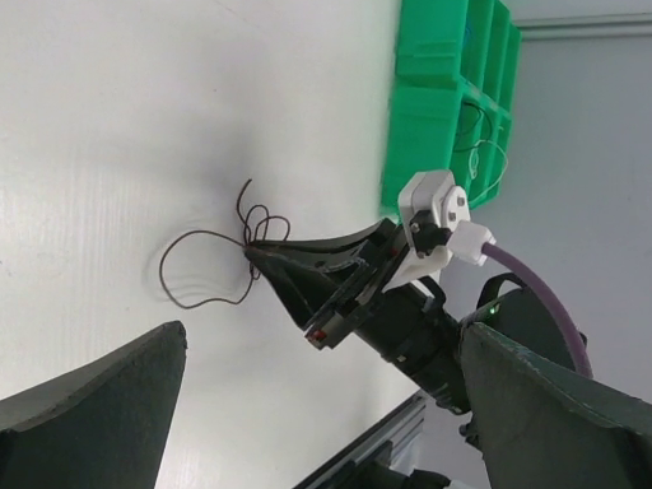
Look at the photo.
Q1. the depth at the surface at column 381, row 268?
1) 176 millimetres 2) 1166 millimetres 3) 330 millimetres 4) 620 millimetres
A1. 3

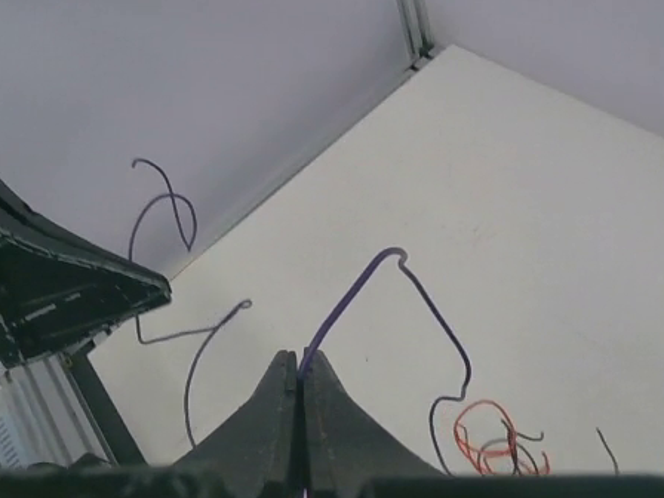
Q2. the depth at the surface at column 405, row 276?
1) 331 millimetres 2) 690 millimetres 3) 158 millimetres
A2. 2

